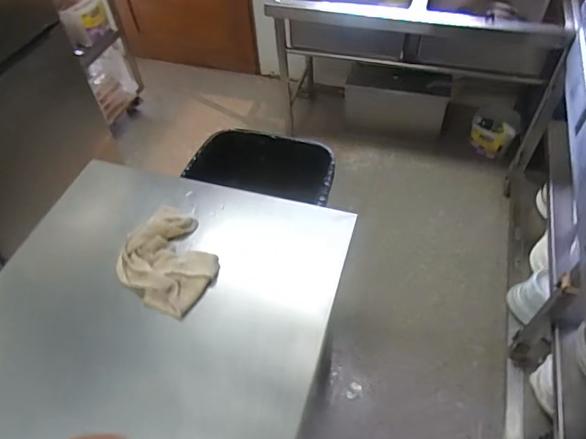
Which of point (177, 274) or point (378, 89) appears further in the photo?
point (378, 89)

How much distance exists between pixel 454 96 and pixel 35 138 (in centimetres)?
187.1

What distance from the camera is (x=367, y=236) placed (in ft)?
6.780

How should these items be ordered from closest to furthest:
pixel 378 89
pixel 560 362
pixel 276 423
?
1. pixel 276 423
2. pixel 560 362
3. pixel 378 89

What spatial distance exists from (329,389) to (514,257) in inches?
34.73

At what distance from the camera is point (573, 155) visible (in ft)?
4.258

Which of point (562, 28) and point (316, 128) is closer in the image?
point (562, 28)

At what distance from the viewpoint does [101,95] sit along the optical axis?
231.7cm

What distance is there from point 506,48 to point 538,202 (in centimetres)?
80.0

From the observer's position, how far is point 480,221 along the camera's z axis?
2.069 meters

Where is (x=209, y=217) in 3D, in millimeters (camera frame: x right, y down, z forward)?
(-190, -6, 1038)

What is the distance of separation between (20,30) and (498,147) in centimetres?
206.0

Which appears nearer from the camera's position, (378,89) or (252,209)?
(252,209)

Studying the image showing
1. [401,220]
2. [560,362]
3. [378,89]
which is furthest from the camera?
[378,89]

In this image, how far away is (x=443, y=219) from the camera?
6.670 ft

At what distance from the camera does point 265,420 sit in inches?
30.44

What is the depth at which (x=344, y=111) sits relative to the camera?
236.3 centimetres

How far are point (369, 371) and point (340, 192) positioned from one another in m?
0.848

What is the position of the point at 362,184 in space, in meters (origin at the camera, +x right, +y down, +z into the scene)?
(0.328, -0.166, 2.143)

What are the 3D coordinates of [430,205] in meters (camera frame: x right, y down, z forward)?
(0.624, -0.063, 2.060)

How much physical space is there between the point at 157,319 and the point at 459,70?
1.911 metres

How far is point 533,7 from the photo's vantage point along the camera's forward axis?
6.482 feet

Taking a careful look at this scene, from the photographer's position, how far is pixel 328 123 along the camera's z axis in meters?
2.408
